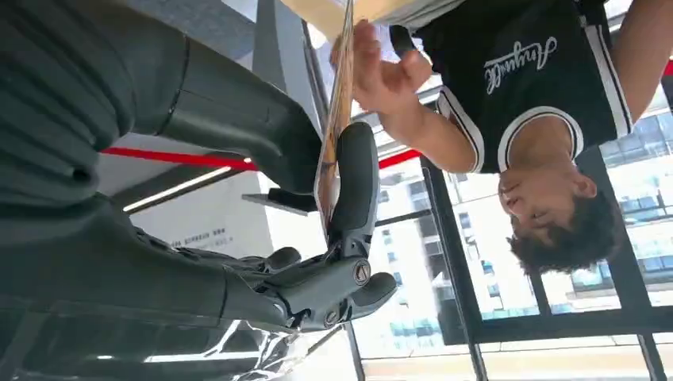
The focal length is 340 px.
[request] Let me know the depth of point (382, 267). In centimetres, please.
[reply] It's about 377.4 cm away.
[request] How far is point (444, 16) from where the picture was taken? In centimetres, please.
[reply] It's 91.2 cm away.
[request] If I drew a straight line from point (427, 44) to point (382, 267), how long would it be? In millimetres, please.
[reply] It's about 3054 mm.
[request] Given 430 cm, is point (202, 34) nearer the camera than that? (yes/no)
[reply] yes
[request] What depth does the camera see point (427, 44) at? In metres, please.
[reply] Roughly 0.997 m from the viewpoint.
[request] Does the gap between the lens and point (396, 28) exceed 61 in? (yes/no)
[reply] no
